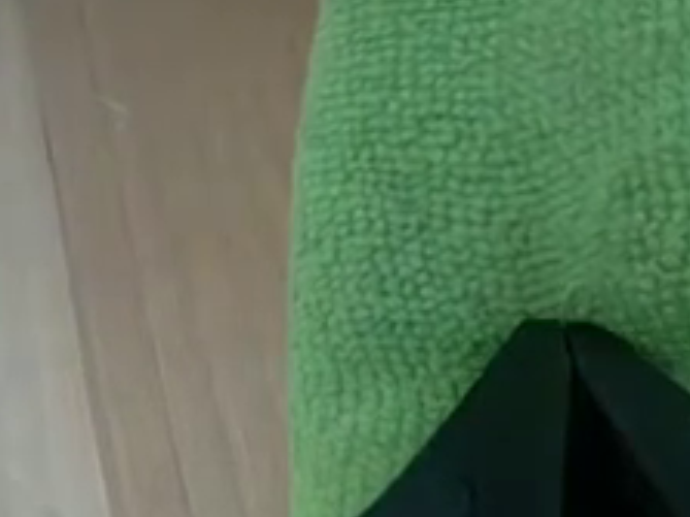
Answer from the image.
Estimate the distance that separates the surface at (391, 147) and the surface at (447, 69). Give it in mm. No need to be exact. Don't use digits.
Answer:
twelve millimetres
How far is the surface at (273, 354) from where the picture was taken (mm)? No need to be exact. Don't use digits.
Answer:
one hundred twenty-two millimetres
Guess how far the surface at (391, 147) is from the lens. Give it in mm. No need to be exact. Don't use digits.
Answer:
one hundred sixteen millimetres
